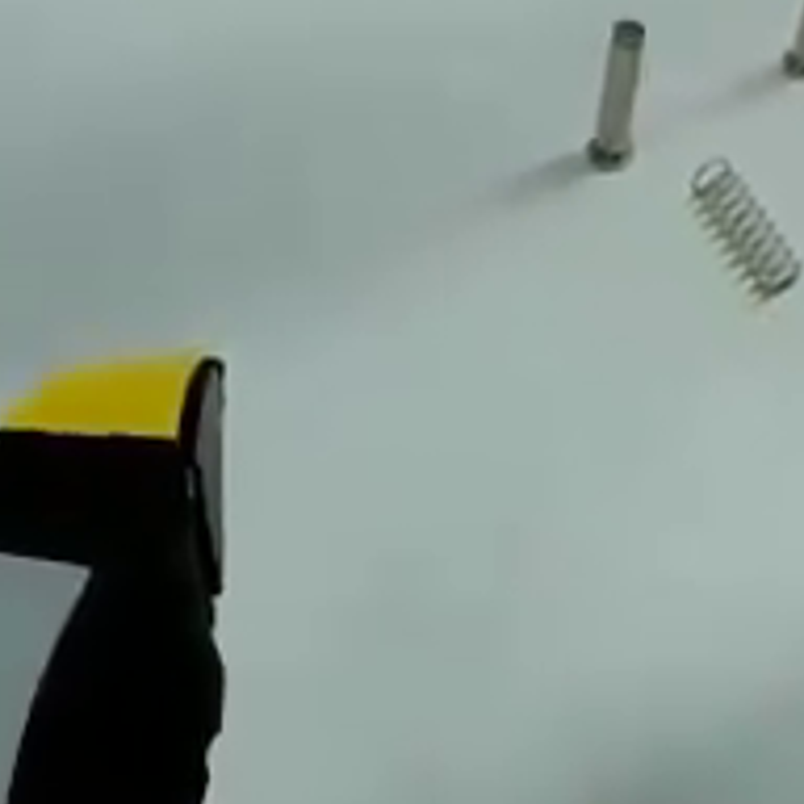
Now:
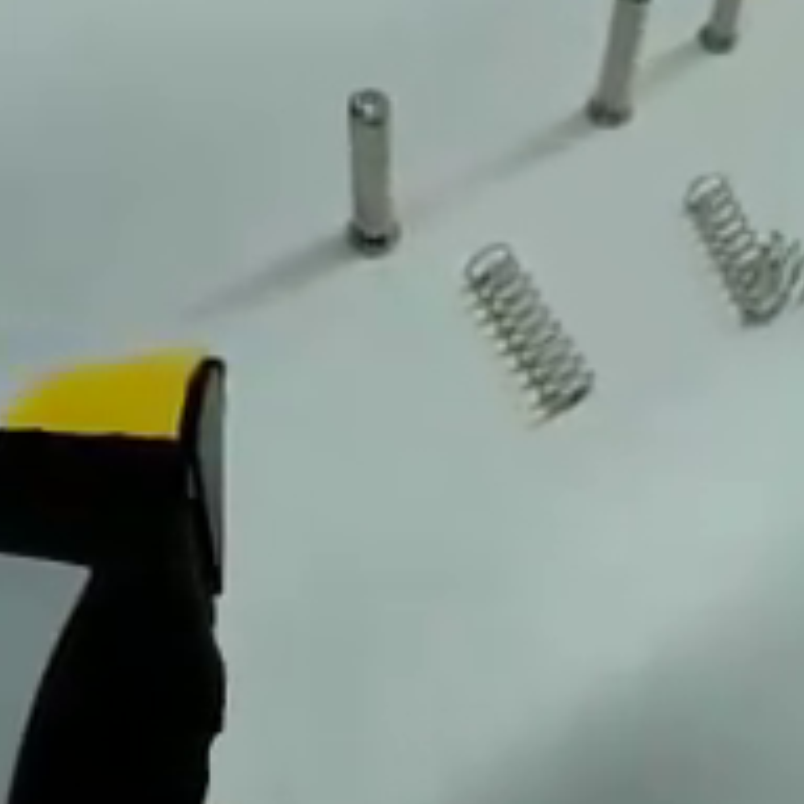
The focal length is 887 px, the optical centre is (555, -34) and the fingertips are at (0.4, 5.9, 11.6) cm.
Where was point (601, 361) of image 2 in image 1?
out of view
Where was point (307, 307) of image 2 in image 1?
[543, 215]
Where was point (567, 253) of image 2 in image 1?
[773, 173]
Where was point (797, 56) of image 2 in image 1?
out of view
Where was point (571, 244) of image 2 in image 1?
[776, 166]
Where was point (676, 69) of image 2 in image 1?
out of view
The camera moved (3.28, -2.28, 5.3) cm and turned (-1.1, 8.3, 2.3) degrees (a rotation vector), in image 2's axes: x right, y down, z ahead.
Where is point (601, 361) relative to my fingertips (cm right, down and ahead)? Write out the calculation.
Match in image 1: out of view, so can't triangulate
Estimated depth ≈ 23.8 cm
Right of the camera ≈ 1.4 cm
Down from the camera ≈ 11.4 cm
Offset = (right, down, depth) - fingertips = (1.4, 11.4, 23.8) - (0.4, 5.9, 11.6) = (1.0, 5.5, 12.2) cm
Between the fingers? no
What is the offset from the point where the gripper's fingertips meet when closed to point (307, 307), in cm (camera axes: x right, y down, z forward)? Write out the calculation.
Match in image 1: (543, 215)
Lens distortion: too large to triangulate
Estimated depth ≈ 24.1 cm
Right of the camera ≈ -7.3 cm
Down from the camera ≈ 10.1 cm
Offset = (right, down, depth) - fingertips = (-7.3, 10.1, 24.1) - (0.4, 5.9, 11.6) = (-7.7, 4.2, 12.5) cm
Between the fingers? no
